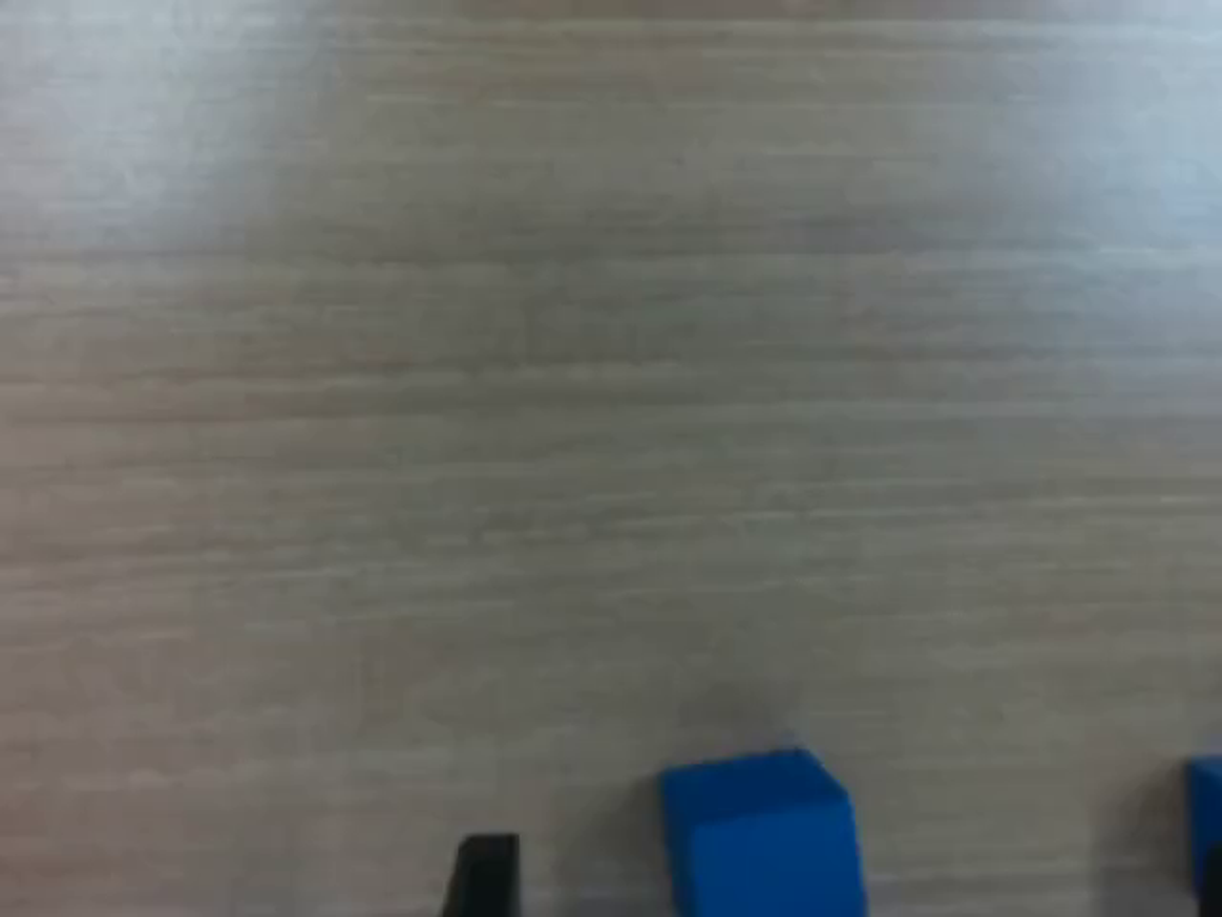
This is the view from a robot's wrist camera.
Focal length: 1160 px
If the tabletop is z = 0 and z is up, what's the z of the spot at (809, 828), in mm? 26
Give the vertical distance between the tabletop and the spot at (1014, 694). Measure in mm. 0
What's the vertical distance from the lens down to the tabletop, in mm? 189
